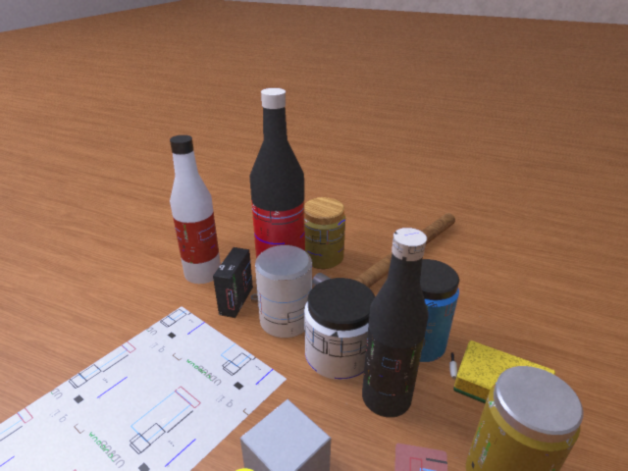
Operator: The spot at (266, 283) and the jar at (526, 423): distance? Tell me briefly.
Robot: It comes to 324 mm.
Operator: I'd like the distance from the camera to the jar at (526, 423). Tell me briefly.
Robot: 369 mm from the camera.
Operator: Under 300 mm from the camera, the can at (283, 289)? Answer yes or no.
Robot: no
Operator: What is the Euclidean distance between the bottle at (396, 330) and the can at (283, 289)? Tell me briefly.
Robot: I'd say 176 mm.
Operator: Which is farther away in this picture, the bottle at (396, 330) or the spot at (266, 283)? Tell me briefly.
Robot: Looks like the spot at (266, 283).
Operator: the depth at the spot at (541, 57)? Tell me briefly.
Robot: About 2081 mm from the camera.
